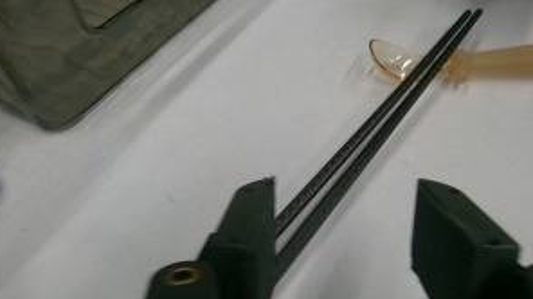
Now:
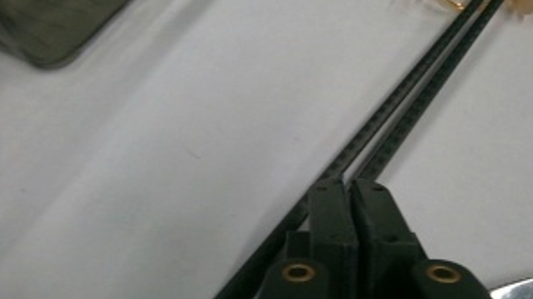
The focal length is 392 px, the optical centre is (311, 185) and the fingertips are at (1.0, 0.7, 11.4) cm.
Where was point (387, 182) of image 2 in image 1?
[336, 222]
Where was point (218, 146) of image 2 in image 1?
[194, 193]
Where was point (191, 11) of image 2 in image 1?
[178, 84]
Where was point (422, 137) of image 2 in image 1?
[368, 185]
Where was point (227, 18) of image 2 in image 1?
[208, 89]
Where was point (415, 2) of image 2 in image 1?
[366, 75]
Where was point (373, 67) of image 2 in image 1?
[328, 127]
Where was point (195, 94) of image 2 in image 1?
[177, 151]
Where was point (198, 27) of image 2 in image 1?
[183, 97]
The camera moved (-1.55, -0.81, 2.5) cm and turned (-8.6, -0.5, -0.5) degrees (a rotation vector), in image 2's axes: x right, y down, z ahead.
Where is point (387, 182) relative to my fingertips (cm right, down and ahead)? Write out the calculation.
In image 1: (336, 222)
Lens distortion: small
Corrected for the turn = (336, 222) rotated by (8.6, 0.5, 0.5) degrees = (339, 163)
Parallax in x = 339 - 387 = -48 px
Pixels from centre = 339 - 311 = 28 px
Depth = (focal length · move right - pixels from centre · move ahead) / parallax = (392 · (-1.55) - 28 · 2.5) / (-48) = (-607.6 - 70) / (-48) = -677.6 / (-48) = 14.1 cm
Right of the camera = (x - centre x) · depth / focal length = (387 - 311) · 14.1 / 392 = 2.7 cm
Down from the camera = (y - centre y) · depth / focal length = (182 - 185) · 14.1 / 392 = -0.1 cm
Offset = (right, down, depth) - fingertips = (2.7, -0.1, 14.1) - (1.0, 0.7, 11.4) = (1.7, -0.8, 2.7) cm
Would the fingertips close on that exact spot? no
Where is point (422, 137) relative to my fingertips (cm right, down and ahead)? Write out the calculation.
In image 1: (368, 185)
Lens distortion: small
Corrected for the turn = (368, 185) rotated by (8.6, 0.5, 0.5) degrees = (372, 126)
Parallax in x = 372 - 422 = -50 px
Pixels from centre = 372 - 311 = 61 px
Depth = (focal length · move right - pixels from centre · move ahead) / parallax = (392 · (-1.55) - 61 · 2.5) / (-50) = (-607.6 - 152.5) / (-50) = -760.1 / (-50) = 15.2 cm
Right of the camera = (x - centre x) · depth / focal length = (422 - 311) · 15.2 / 392 = 4.3 cm
Down from the camera = (y - centre y) · depth / focal length = (137 - 185) · 15.2 / 392 = -1.9 cm
Offset = (right, down, depth) - fingertips = (4.3, -1.9, 15.2) - (1.0, 0.7, 11.4) = (3.3, -2.6, 3.8) cm
Would the fingertips close on that exact spot? no
